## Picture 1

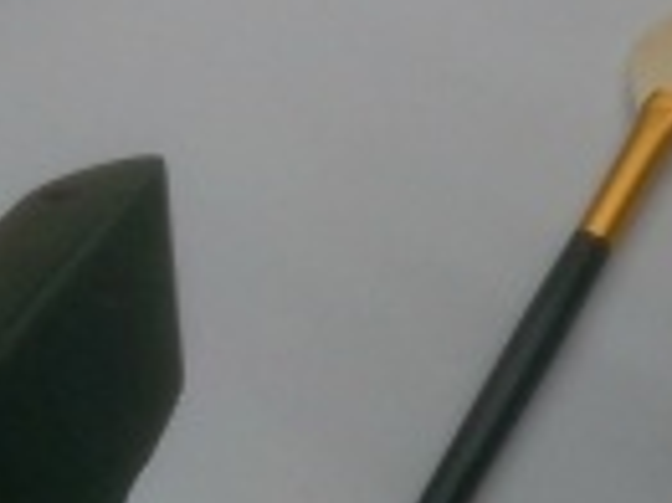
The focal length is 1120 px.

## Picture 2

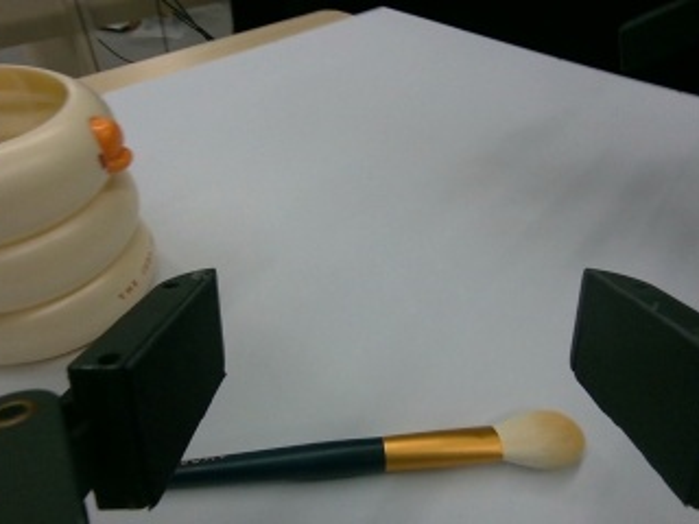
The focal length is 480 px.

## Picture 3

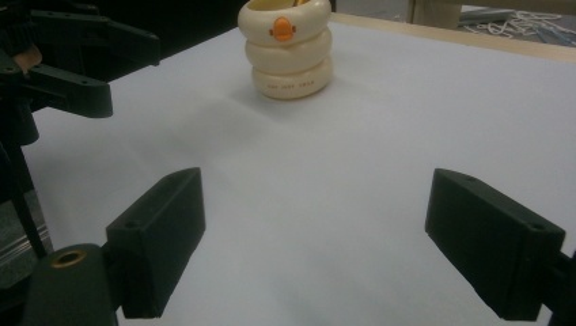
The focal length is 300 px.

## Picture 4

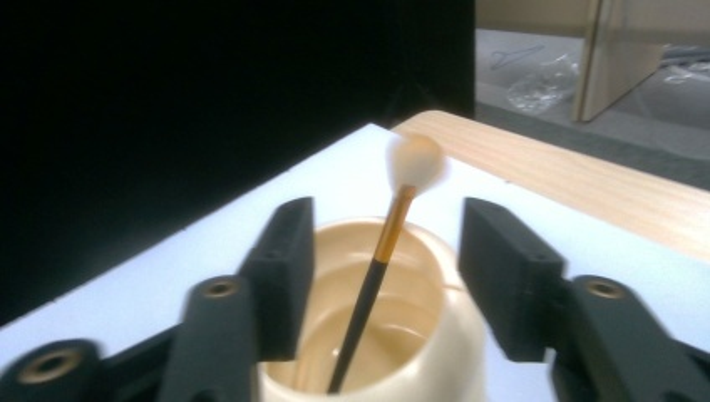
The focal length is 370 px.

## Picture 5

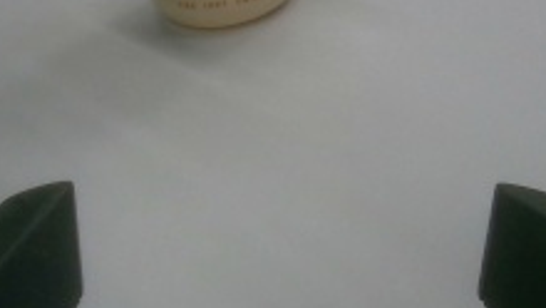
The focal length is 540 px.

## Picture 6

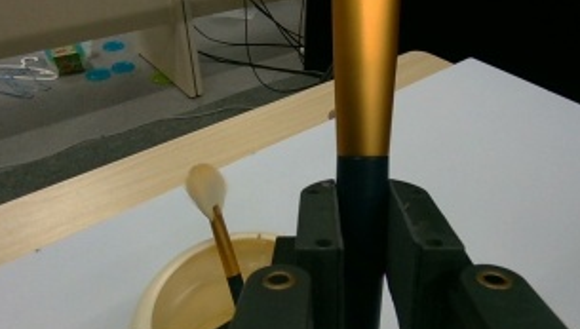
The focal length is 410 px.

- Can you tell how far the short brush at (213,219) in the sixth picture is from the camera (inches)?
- 7.7 inches
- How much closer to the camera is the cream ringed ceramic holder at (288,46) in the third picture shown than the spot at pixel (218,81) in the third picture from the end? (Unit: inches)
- 9.9 inches
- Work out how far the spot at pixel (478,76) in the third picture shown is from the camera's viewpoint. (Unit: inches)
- 13.1 inches
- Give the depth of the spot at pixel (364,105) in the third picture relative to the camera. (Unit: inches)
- 12.8 inches
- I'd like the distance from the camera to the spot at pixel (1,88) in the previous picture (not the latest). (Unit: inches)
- 13.0 inches
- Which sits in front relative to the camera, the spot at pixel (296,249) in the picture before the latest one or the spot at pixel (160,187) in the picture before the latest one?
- the spot at pixel (296,249) in the picture before the latest one
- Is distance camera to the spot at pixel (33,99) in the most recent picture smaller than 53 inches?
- no
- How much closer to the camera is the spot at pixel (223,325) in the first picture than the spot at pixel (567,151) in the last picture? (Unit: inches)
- 9.4 inches
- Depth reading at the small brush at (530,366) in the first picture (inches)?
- 7.5 inches
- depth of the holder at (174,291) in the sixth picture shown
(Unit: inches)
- 8.0 inches
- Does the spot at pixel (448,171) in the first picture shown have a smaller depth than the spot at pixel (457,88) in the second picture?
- yes
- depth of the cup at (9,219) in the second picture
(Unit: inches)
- 6.4 inches
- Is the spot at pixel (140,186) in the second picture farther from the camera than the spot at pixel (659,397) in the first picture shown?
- yes
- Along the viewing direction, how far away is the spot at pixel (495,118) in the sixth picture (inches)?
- 19.5 inches
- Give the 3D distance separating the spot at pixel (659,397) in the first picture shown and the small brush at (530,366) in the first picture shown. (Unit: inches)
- 0.9 inches
